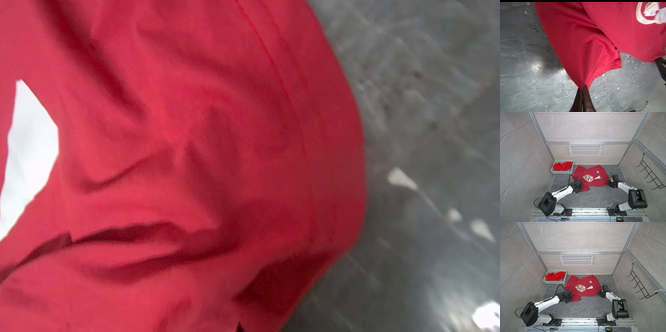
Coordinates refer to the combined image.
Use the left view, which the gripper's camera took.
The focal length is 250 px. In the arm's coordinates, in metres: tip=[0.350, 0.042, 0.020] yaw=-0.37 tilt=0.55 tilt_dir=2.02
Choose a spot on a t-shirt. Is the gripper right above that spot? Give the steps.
T-shirt: pixel (147, 162)
Going straight down, the gripper lands at: (260, 322)
Error right in the picture ~ -0.046 m
Error up in the picture ~ 0.060 m
Picture right, in the arm's axes = (cos(yaw), sin(yaw)) = (cos(-0.37), sin(-0.37)) = (0.932, -0.362)
Picture up, in the arm's axes = (-sin(yaw), cos(yaw)) = (0.362, 0.932)
Move = error right * picture right + error up * picture up = -0.046 * (0.932, -0.362) + 0.060 * (0.362, 0.932) = (-0.021, 0.073) m
New position = tip + move = (0.350, 0.042) + (-0.021, 0.073) = (0.329, 0.115) m
Distance to move = sqrt((-0.021)**2 + 0.073**2) = 0.076 m
Lined up (within 0.02 m)? 0.076 >= 0.02, so no
